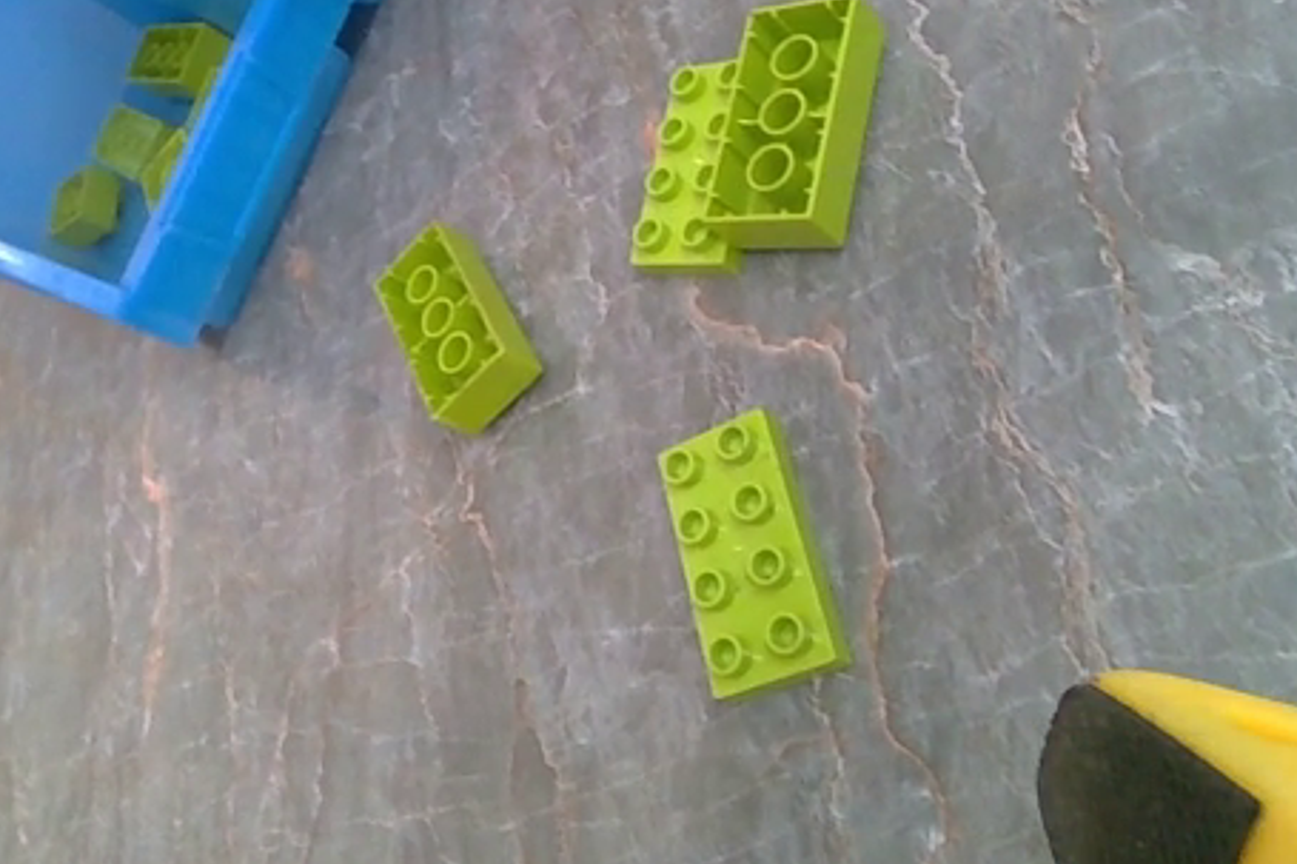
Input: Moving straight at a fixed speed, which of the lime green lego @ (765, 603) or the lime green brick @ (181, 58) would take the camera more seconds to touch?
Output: the lime green brick
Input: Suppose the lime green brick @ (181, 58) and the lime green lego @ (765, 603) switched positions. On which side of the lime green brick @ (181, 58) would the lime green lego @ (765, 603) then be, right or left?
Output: left
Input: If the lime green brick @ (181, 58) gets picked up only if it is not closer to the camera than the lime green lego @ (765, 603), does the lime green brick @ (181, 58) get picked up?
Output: yes
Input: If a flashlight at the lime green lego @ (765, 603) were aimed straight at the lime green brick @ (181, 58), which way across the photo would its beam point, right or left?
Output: left
